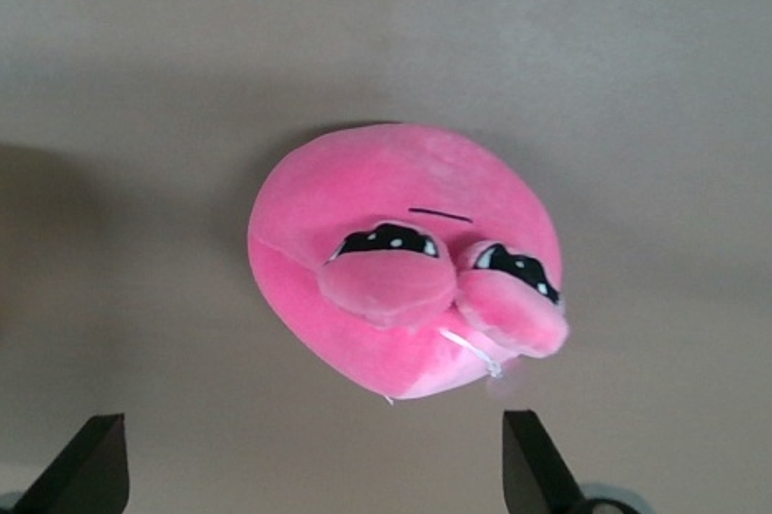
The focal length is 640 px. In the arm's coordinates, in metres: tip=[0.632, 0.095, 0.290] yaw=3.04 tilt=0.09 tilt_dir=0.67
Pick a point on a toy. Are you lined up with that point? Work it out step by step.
Toy: at (404, 250)
Going straight down, the gripper lands at: (346, 288)
Gap right in the image ≈ 0.025 m
Gap up in the image ≈ 0.014 m
Image right, in the arm's axes = (cos(yaw), sin(yaw)) = (cos(3.04), sin(3.04)) = (-0.995, 0.101)
Image up, in the arm's axes = (-sin(yaw), cos(yaw)) = (-0.101, -0.995)
Move = gap right × image right + gap up × image up = 0.025 × (-0.995, 0.101) + 0.014 × (-0.101, -0.995) = (-0.026, -0.011) m
Target = tip + move = (0.632, 0.095) + (-0.026, -0.011) = (0.606, 0.084) m
Length of the move = √((-0.026)² + (-0.011)²) = 0.028 m
Lined up (within 0.02 m)? 0.028 ≥ 0.02, so no
